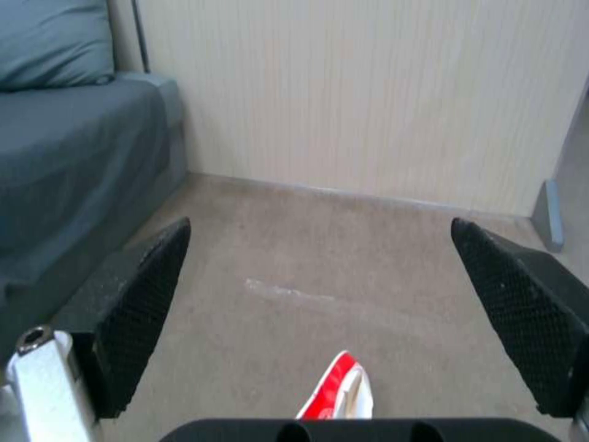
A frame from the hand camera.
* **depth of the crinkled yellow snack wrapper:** crinkled yellow snack wrapper not visible
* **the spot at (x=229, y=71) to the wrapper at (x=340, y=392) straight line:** 83.1 cm
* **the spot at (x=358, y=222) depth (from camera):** 97.4 cm
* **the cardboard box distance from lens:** not in the image
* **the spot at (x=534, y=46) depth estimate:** 78.0 cm
